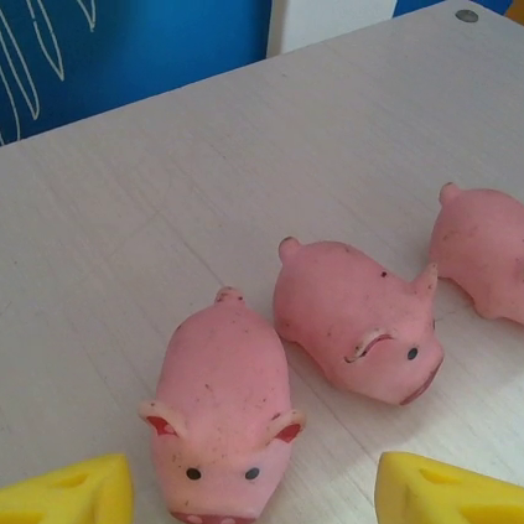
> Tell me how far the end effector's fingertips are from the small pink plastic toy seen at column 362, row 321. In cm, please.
about 4.2 cm
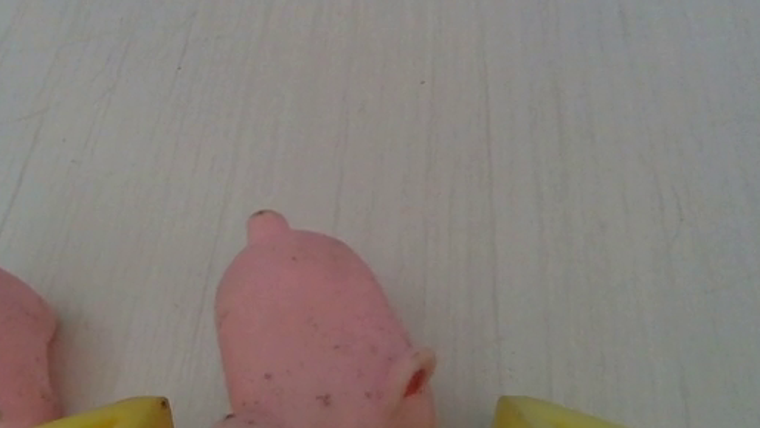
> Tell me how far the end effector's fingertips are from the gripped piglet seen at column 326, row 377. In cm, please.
about 2.2 cm
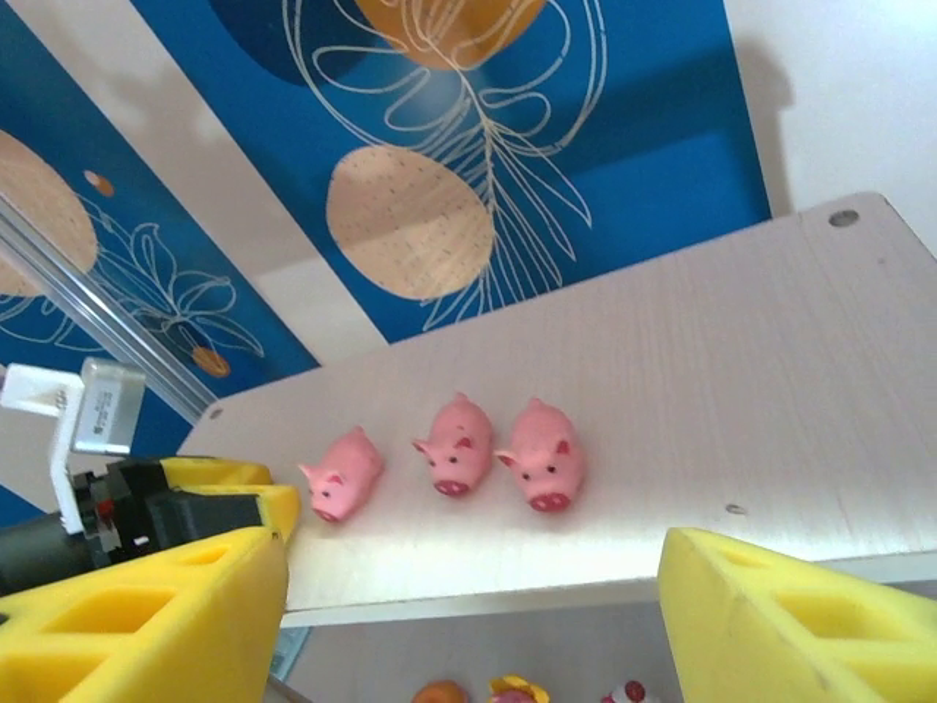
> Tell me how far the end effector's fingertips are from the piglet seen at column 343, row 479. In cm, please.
about 21.0 cm
